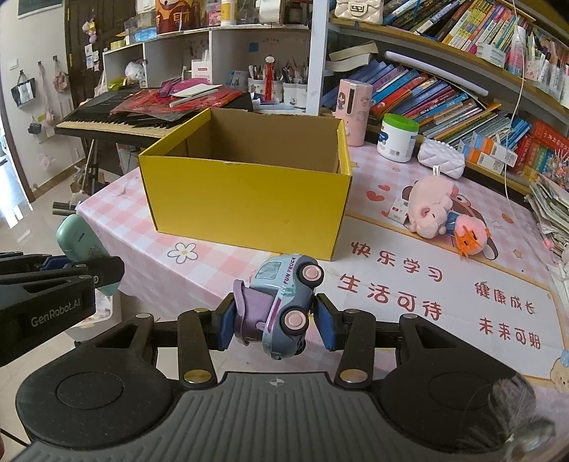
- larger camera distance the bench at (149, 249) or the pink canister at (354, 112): The pink canister.
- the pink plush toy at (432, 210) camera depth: 345 mm.
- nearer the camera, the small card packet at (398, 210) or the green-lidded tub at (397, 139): The small card packet.
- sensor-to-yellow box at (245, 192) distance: 279 mm.
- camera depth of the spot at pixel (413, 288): 298 mm.
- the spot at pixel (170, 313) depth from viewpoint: 392 mm.
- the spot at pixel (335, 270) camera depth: 318 mm.
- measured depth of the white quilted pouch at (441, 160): 538 mm.
